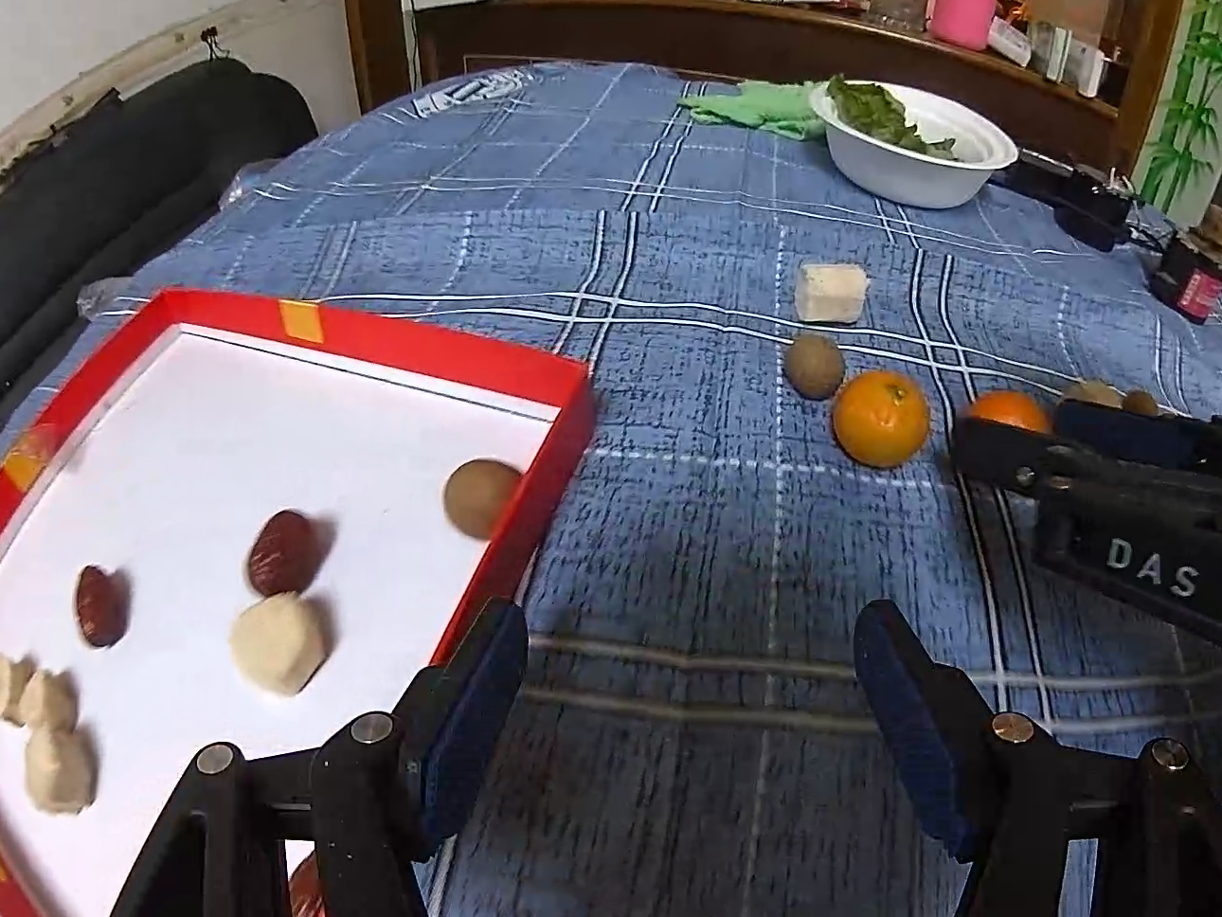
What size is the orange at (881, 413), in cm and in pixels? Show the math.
Physical span: about 3.2 cm
Edges: (881, 370), (881, 468)
Apparent span = 468 - 370 = 98 px
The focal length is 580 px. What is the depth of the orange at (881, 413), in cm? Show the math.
Depth = focal length * physical span / apparent span = 580 * 3.2 / 98 = 18.9 cm
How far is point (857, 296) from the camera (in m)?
0.235
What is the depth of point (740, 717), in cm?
13.7
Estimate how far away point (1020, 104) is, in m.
0.554
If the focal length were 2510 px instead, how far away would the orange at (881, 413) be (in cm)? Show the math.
Depth = focal length * physical span / apparent span = 2510 * 3.2 / 98 = 82.0 cm
